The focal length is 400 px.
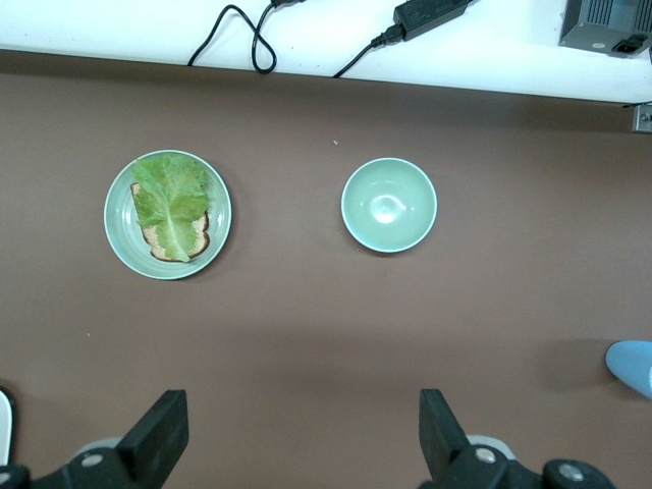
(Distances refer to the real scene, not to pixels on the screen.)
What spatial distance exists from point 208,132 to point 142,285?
0.870 ft

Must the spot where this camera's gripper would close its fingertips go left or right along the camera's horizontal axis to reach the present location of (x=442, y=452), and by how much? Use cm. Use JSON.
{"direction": "right", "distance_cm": 4.4}

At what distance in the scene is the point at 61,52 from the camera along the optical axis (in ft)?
2.118

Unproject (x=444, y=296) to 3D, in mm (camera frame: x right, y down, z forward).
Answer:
(177, 74, 605)

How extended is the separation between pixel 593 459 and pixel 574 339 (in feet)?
0.590

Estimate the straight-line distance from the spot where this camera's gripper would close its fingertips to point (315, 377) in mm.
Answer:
464

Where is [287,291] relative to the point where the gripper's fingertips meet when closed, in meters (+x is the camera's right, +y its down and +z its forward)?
(-0.054, 0.004, 0.450)

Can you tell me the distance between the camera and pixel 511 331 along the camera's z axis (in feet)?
1.965

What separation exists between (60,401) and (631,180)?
95.6cm

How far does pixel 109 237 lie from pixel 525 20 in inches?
28.78

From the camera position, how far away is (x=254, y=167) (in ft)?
2.048

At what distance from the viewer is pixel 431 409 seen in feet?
0.433

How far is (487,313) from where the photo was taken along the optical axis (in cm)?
60.1

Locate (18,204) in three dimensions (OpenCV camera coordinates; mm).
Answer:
(-505, -73, 637)

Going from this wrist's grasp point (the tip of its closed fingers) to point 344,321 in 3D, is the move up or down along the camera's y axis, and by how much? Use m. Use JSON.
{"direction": "down", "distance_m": 0.049}

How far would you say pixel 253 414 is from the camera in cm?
60.9

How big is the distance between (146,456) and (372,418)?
53.6cm

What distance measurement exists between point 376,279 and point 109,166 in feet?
1.525

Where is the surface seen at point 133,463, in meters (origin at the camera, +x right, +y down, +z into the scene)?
(-0.056, 0.062, 0.113)

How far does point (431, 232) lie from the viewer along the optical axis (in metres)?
0.609

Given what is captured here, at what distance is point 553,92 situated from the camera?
2.012ft

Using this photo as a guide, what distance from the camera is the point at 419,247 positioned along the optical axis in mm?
609
